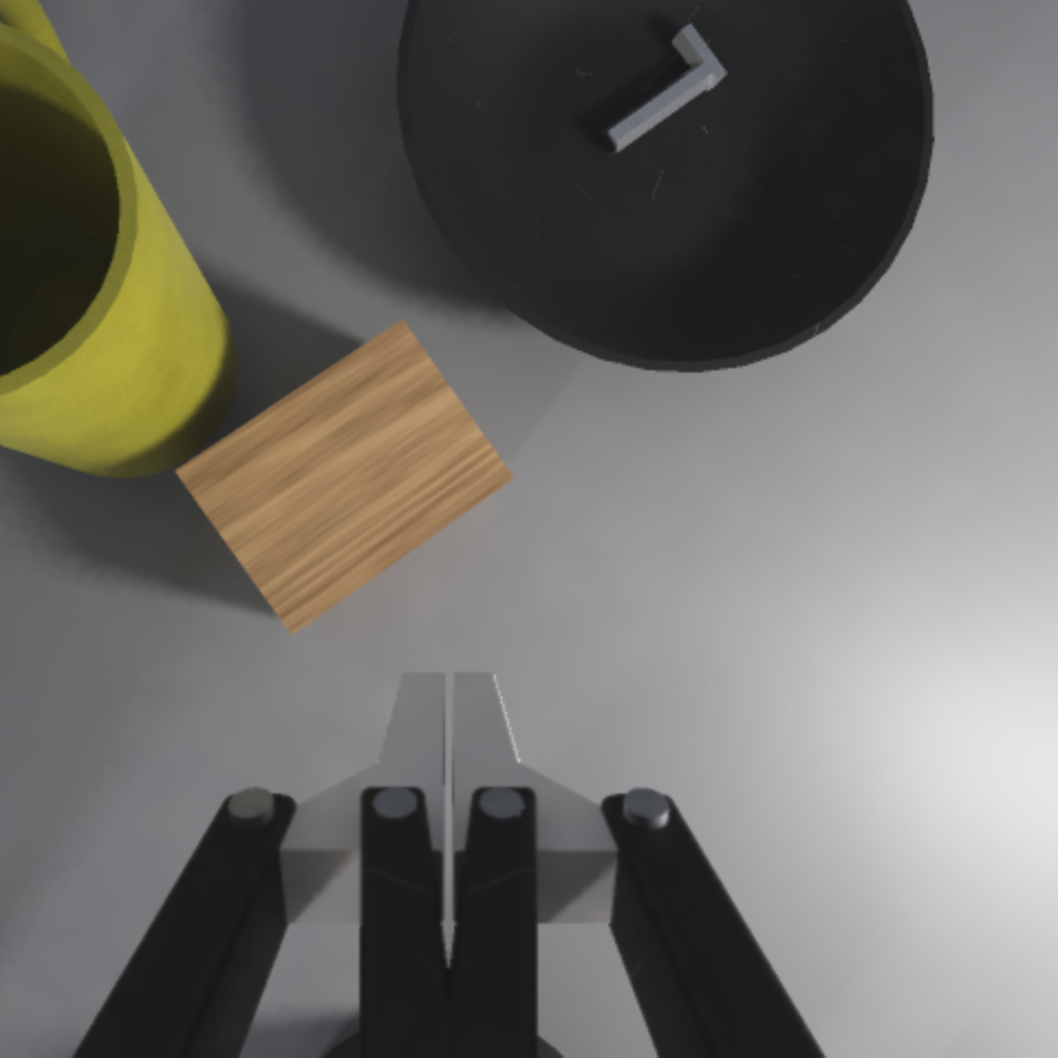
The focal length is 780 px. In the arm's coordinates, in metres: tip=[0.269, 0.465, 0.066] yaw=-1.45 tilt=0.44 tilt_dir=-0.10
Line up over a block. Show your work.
Block: at (344, 477)
Going straight down, the gripper lands at: (405, 629)
Error right in the picture ~ -0.017 m
Error up in the picture ~ 0.042 m
Picture right, in the arm's axes = (cos(yaw), sin(yaw)) = (cos(-1.45), sin(-1.45)) = (0.121, -0.993)
Picture up, in the arm's axes = (-sin(yaw), cos(yaw)) = (0.993, 0.121)
Move = error right * picture right + error up * picture up = -0.017 * (0.121, -0.993) + 0.042 * (0.993, 0.121) = (0.040, 0.022) m
New position = tip + move = (0.269, 0.465) + (0.040, 0.022) = (0.309, 0.487) m
Length of the move = sqrt(0.040**2 + 0.022**2) = 0.046 m
Lined up already (within 0.02 m)? 0.046 >= 0.02, so no
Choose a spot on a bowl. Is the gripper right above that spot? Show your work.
Bowl: at (693, 195)
Going straight down, the gripper lands at: (405, 629)
Error right in the picture ~ 0.091 m
Error up in the picture ~ 0.138 m
Picture right, in the arm's axes = (cos(yaw), sin(yaw)) = (cos(-1.45), sin(-1.45)) = (0.121, -0.993)
Picture up, in the arm's axes = (-sin(yaw), cos(yaw)) = (0.993, 0.121)
Move = error right * picture right + error up * picture up = 0.091 * (0.121, -0.993) + 0.138 * (0.993, 0.121) = (0.148, -0.074) m
New position = tip + move = (0.269, 0.465) + (0.148, -0.074) = (0.417, 0.391) m
Length of the move = sqrt(0.148**2 + (-0.074)**2) = 0.165 m
Lined up (within 0.02 m)? 0.165 >= 0.02, so no
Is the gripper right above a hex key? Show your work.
Hex key: at (668, 95)
Going straight down, the gripper lands at: (405, 629)
Error right in the picture ~ 0.081 m
Error up in the picture ~ 0.166 m
Picture right, in the arm's axes = (cos(yaw), sin(yaw)) = (cos(-1.45), sin(-1.45)) = (0.121, -0.993)
Picture up, in the arm's axes = (-sin(yaw), cos(yaw)) = (0.993, 0.121)
Move = error right * picture right + error up * picture up = 0.081 * (0.121, -0.993) + 0.166 * (0.993, 0.121) = (0.175, -0.060) m
New position = tip + move = (0.269, 0.465) + (0.175, -0.060) = (0.444, 0.405) m
Length of the move = sqrt(0.175**2 + (-0.060)**2) = 0.185 m
Lined up (within 0.02 m)? 0.185 >= 0.02, so no
